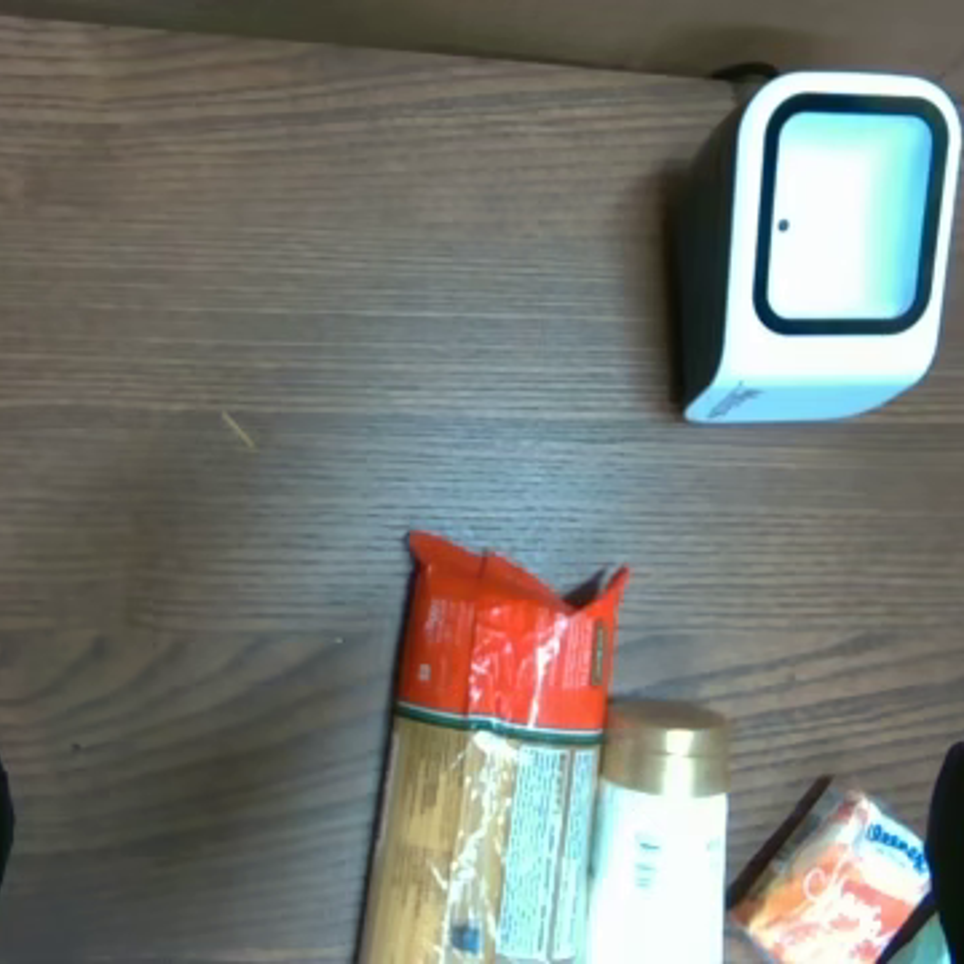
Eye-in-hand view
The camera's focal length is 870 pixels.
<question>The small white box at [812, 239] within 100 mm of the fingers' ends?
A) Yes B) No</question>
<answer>B) No</answer>
